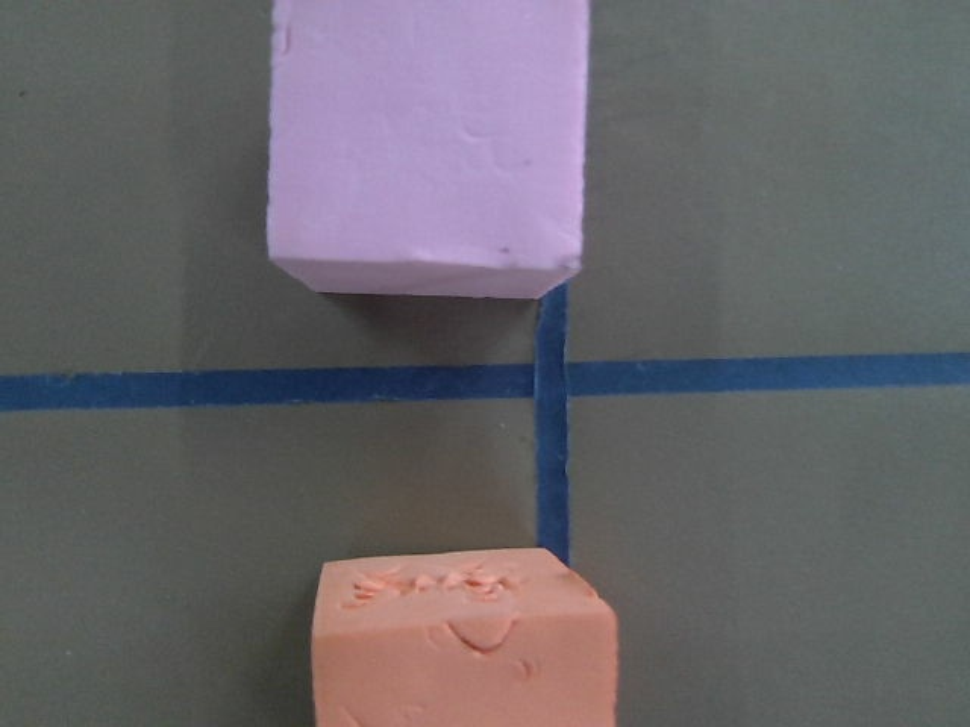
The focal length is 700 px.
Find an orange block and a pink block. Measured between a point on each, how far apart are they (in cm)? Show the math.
Orange block: at (463, 644), depth ≈ 13.5 cm
Pink block: at (428, 144), depth ≈ 13.8 cm
Gap across the image ≈ 9.7 cm
Depth gap = 13.8 - 13.5 = 0.3 cm
Total distance = sqrt(gap across the image^2 + depth gap^2) = sqrt(9.7^2 + 0.3^2) = 9.7 cm
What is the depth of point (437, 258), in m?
0.139
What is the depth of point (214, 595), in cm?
19.2
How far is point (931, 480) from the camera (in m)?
0.210
